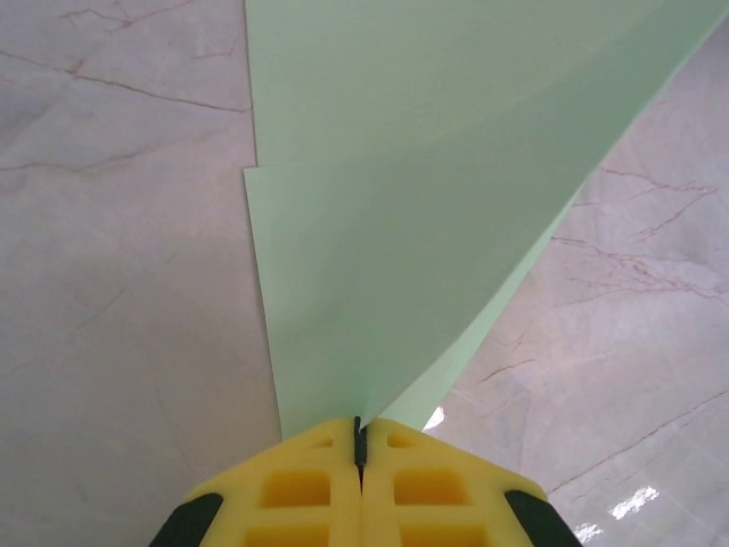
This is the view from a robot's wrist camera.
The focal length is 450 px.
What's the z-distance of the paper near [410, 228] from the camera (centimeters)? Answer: 10.7cm.
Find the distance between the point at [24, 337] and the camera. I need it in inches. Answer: 3.0in.
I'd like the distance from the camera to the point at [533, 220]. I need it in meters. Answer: 0.123m.
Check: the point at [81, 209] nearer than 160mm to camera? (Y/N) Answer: Y.
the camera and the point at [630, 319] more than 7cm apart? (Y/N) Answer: Y.
